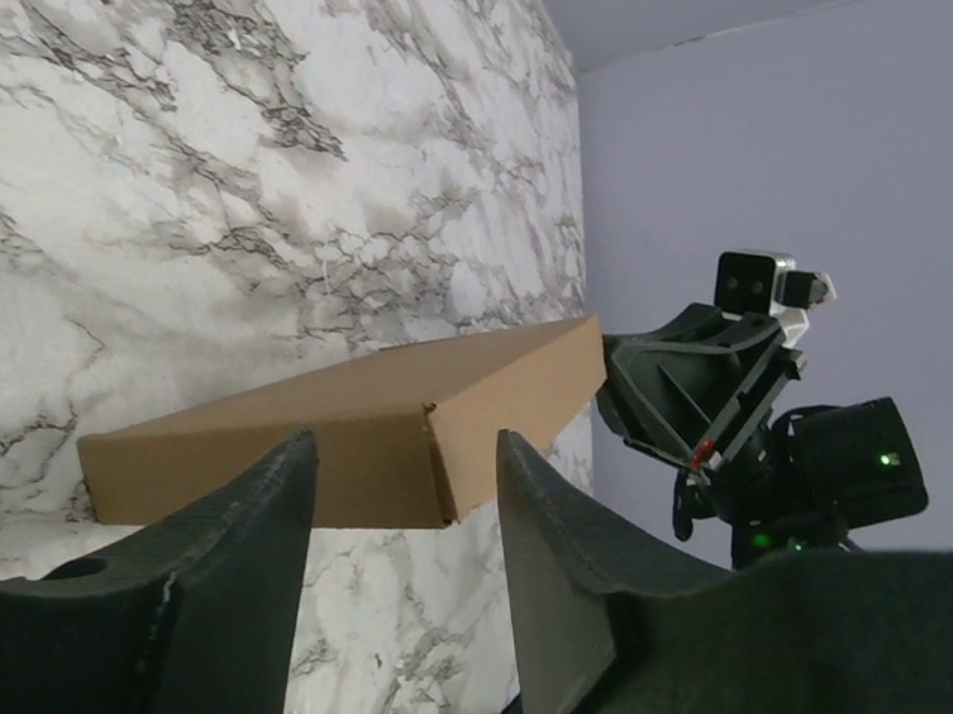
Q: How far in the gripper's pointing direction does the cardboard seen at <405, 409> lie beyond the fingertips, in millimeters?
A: For the fingertips to be even with the cardboard seen at <405, 409>, the arm must advance 13 mm.
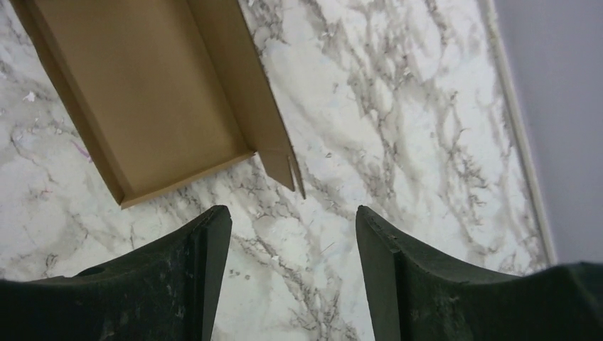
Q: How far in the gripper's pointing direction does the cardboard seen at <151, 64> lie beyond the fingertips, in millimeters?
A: For the fingertips to be even with the cardboard seen at <151, 64>, the arm must advance 189 mm.
